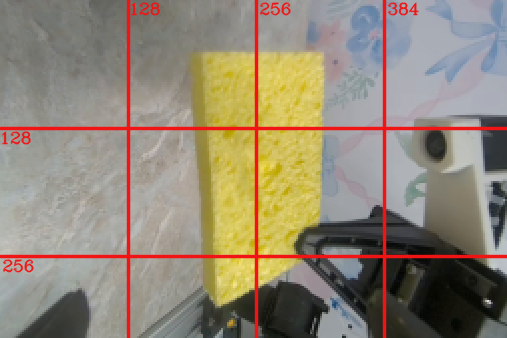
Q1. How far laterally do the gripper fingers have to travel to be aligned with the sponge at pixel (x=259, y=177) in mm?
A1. right: 19

